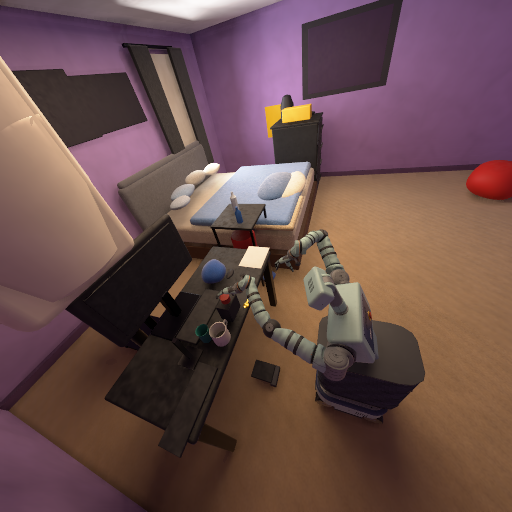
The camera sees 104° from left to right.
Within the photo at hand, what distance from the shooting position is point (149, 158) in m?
3.05

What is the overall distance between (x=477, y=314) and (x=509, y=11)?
3.87m

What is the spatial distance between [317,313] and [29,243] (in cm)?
205.9

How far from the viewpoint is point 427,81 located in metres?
3.08

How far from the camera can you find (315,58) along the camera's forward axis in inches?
129.49

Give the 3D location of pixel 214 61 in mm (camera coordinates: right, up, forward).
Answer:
(-786, 3682, 3735)

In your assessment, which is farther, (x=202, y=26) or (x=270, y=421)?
(x=202, y=26)

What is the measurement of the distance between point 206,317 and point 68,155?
3.413ft

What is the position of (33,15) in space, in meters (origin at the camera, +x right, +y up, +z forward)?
(-2.039, 2.204, 1.808)

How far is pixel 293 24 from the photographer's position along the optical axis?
3117mm

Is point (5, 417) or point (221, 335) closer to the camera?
point (221, 335)

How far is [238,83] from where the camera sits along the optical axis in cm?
384.7

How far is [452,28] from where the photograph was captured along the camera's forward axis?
269.4cm

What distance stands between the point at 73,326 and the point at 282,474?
2607 mm

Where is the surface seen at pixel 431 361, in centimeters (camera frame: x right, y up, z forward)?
(139.7, -84.0, 157.1)

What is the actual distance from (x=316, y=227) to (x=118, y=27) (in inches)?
144.56

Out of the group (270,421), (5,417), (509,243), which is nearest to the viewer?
(270,421)

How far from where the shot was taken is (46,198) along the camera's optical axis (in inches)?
24.31

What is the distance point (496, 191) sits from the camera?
271.5 cm

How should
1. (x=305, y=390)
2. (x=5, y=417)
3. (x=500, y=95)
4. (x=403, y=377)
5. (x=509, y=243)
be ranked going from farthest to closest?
(x=500, y=95), (x=509, y=243), (x=5, y=417), (x=305, y=390), (x=403, y=377)

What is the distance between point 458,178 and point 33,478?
5.91 meters

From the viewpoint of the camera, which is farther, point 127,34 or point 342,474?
point 127,34

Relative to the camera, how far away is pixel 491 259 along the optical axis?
7.084 ft
